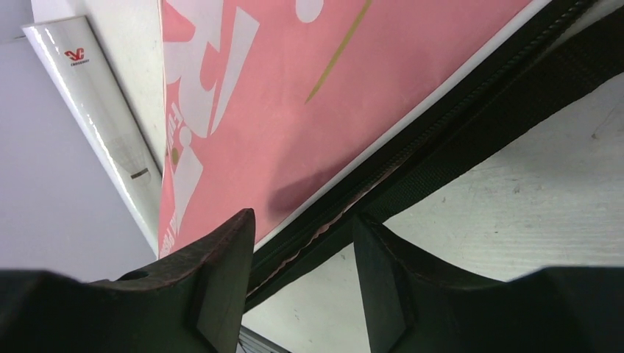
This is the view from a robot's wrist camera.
Operator: For the spot at column 234, row 317 and the spot at column 342, row 51, which is farther from the camera?
Robot: the spot at column 342, row 51
Operator: Out of the spot at column 239, row 261 and the spot at column 216, row 260, which one is the farther away?
Robot: the spot at column 239, row 261
Operator: Estimate depth: the spot at column 344, row 319. A rough figure will do. Spell it out.
Robot: thirty-three centimetres
Operator: I'm wondering how far the spot at column 239, row 261 is from the spot at column 216, row 260. A rough figure will do. Spell it out.
Robot: three centimetres
